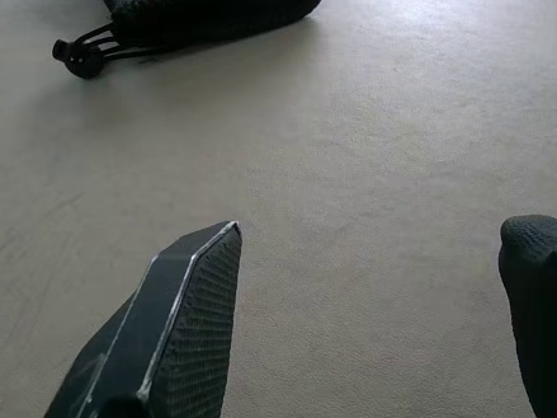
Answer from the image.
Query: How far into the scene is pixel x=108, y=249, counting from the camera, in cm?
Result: around 16.1 centimetres
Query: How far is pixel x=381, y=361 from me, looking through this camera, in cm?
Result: around 12.4 centimetres
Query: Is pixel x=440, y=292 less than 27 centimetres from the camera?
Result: yes
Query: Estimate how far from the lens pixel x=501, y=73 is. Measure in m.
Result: around 0.214 metres
